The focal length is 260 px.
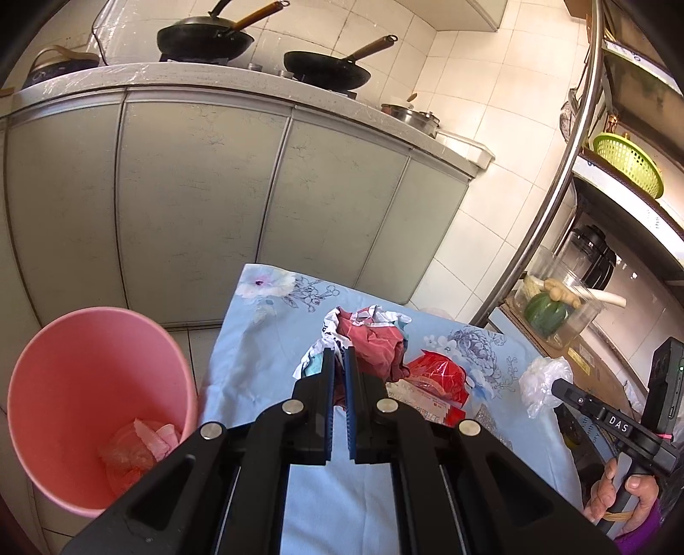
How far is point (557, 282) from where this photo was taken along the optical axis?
16.08 inches

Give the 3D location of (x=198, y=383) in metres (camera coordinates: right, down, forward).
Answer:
(-0.408, 0.269, 0.645)

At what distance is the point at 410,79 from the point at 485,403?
4.906 feet

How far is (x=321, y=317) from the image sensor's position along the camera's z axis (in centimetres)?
34.1

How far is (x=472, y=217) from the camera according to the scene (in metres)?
0.947

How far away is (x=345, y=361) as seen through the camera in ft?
0.359

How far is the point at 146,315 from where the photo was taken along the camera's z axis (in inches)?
25.17

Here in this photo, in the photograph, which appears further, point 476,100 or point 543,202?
point 476,100

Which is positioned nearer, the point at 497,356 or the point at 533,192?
the point at 497,356

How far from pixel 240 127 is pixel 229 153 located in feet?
0.211

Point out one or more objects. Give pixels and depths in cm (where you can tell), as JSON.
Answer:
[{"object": "red wrapper", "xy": [440, 376], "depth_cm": 25.5}, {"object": "pink trash bin", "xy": [92, 401]}]

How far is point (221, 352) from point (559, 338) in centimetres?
64.5

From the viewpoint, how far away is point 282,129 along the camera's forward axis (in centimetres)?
52.0

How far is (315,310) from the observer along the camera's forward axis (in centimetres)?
34.7

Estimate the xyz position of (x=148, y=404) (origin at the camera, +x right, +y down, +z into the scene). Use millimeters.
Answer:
(-281, 167, 281)

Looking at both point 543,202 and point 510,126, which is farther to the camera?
point 510,126

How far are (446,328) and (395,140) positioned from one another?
566mm

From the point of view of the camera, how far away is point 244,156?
0.524 meters
